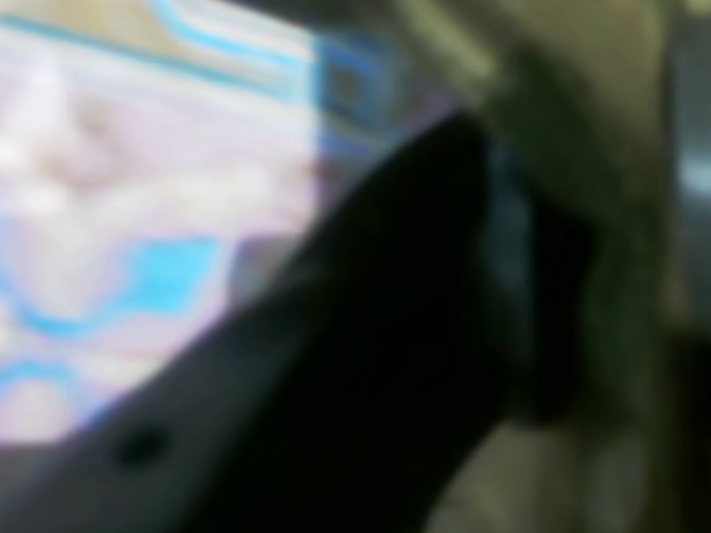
Can you tell how far pixel (162,4) is from the camera? Give it in mm. Just the number. 152
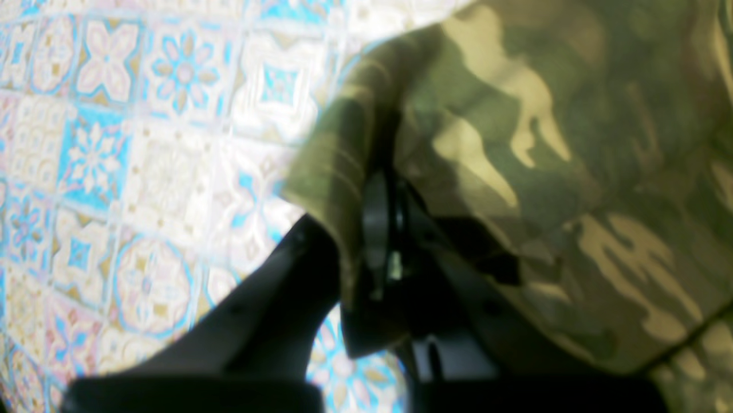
Can you tell how far pixel (23,318) is from the camera? Give it in mm. Just the number. 308
